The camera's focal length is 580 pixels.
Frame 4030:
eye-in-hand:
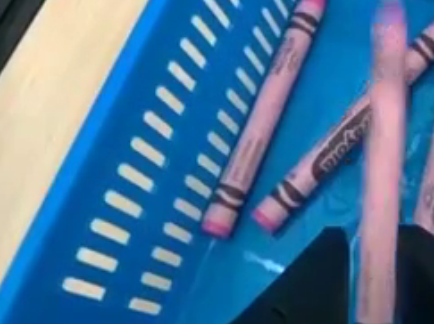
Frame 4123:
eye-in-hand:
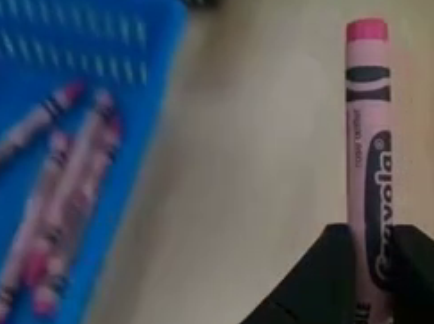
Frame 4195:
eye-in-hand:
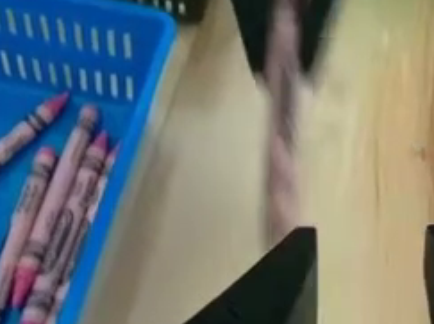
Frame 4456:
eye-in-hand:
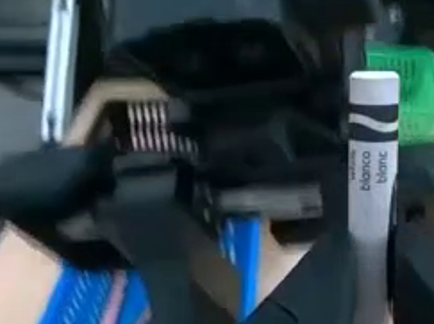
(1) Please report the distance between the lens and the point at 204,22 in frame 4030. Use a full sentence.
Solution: From where the picture was taken, the point at 204,22 in frame 4030 is about 15.4 centimetres away.
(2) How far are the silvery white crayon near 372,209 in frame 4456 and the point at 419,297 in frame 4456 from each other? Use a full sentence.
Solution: The segment joining the silvery white crayon near 372,209 in frame 4456 and the point at 419,297 in frame 4456 has a length of 2.0 centimetres.
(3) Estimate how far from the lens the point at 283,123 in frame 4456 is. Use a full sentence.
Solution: The distance from the camera to the point at 283,123 in frame 4456 is 17.1 centimetres.
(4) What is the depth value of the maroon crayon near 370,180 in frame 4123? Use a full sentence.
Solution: From where the picture was taken, the maroon crayon near 370,180 in frame 4123 is about 10.2 centimetres away.
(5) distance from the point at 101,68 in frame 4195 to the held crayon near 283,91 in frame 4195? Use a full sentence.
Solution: Measured point to point, the point at 101,68 in frame 4195 and the held crayon near 283,91 in frame 4195 are 13.8 centimetres apart.
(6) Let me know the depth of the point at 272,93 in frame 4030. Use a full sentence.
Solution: Measured from the camera, the point at 272,93 in frame 4030 is 17.5 centimetres away.
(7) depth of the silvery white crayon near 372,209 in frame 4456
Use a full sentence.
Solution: As far as I can tell, the silvery white crayon near 372,209 in frame 4456 is 9.8 centimetres from the camera.
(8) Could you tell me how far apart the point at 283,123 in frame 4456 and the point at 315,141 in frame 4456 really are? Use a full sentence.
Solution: The distance separating the point at 283,123 in frame 4456 and the point at 315,141 in frame 4456 is roughly 1.2 centimetres.
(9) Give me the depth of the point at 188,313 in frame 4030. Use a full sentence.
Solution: The scene depth at the point at 188,313 in frame 4030 is 16.7 centimetres.
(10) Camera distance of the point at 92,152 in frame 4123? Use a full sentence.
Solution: Looking through the camera, the point at 92,152 in frame 4123 is about 26.4 centimetres away.
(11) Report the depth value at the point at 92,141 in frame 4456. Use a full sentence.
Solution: From the lens, the point at 92,141 in frame 4456 is about 49.2 centimetres away.
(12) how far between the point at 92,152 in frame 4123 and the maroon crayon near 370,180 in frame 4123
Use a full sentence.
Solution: The distance of the point at 92,152 in frame 4123 from the maroon crayon near 370,180 in frame 4123 is about 18.1 centimetres.
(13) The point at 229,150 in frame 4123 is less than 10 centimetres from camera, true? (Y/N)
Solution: N
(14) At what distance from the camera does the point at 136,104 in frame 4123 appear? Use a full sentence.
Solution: The scene depth at the point at 136,104 in frame 4123 is 28.2 centimetres.
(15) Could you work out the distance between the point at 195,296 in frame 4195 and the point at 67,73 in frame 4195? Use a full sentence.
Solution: The actual distance between the point at 195,296 in frame 4195 and the point at 67,73 in frame 4195 is close to 11.8 centimetres.
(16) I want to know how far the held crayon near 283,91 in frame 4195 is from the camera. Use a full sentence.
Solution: The held crayon near 283,91 in frame 4195 appears at a camera distance of 15.5 centimetres.
